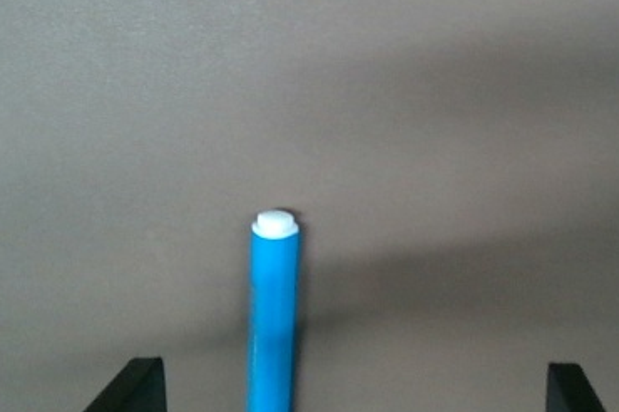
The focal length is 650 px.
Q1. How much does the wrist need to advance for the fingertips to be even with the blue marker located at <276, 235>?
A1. 5.8 centimetres

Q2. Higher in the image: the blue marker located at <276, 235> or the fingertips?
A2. The blue marker located at <276, 235>

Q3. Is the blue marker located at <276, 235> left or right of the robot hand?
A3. Left

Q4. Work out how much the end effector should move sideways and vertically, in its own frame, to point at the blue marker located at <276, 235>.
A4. Left: 3.2 centimetres, then up: 2.2 centimetres

